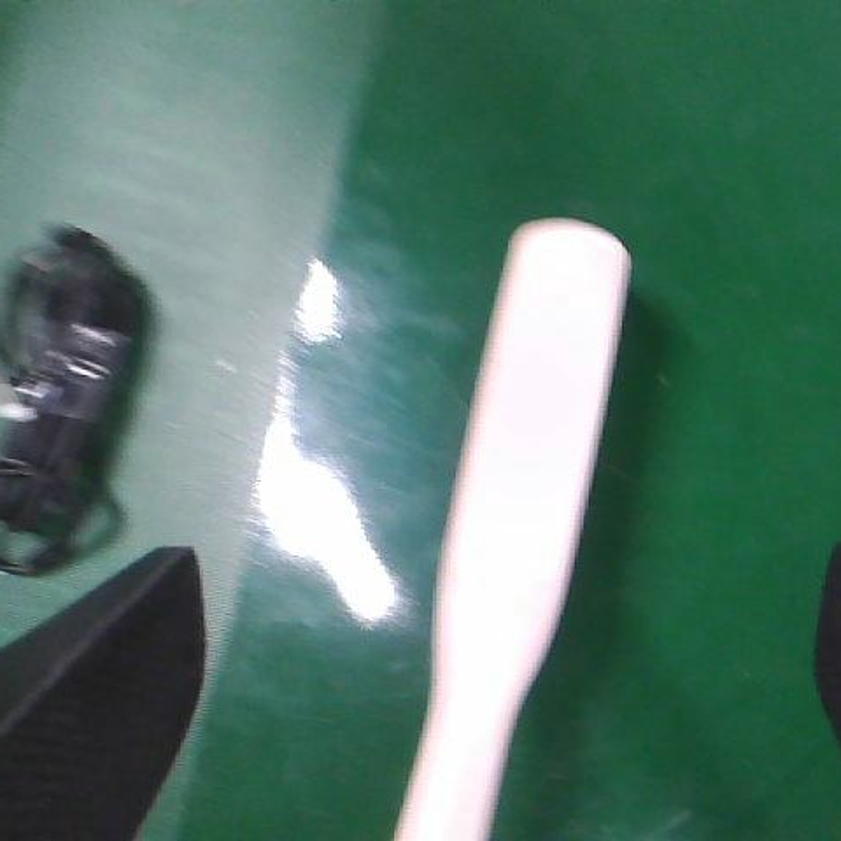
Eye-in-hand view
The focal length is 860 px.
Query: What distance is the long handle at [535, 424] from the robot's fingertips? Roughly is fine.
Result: 15 centimeters
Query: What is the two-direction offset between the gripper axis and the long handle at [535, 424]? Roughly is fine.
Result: 1 centimeter right, 4 centimeters down
